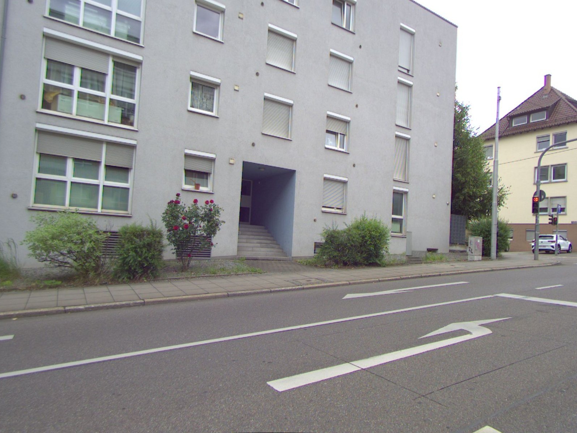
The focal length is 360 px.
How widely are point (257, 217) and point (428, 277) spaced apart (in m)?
8.70

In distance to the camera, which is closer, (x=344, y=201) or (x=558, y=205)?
(x=344, y=201)

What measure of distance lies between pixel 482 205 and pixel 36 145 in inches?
899

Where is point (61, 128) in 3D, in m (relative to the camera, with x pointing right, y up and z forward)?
(-6.82, 2.54, 10.42)

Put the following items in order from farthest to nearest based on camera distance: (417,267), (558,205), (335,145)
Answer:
1. (558,205)
2. (335,145)
3. (417,267)

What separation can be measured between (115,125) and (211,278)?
593cm

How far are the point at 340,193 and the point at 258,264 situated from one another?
6.11m

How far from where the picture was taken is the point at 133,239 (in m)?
9.13

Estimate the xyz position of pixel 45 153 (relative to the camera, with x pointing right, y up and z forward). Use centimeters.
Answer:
(-733, 182, 1042)

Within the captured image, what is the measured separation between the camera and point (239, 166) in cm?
1364

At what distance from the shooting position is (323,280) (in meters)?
9.91

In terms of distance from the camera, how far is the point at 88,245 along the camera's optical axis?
8.66 meters

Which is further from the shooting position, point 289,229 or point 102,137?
point 289,229

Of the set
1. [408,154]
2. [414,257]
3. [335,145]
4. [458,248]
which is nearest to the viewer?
[414,257]

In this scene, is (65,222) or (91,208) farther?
(91,208)

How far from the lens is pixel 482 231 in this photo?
62.0 ft

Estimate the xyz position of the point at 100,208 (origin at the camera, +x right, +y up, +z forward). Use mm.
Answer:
(-6017, 236, 11099)

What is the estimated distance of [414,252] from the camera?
14.9 m

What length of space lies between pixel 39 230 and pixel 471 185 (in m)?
21.9

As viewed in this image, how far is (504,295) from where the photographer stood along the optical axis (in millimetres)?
8076

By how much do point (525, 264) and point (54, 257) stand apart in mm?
17435

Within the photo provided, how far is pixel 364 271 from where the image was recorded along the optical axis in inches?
459

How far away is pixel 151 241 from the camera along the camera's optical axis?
9.34m
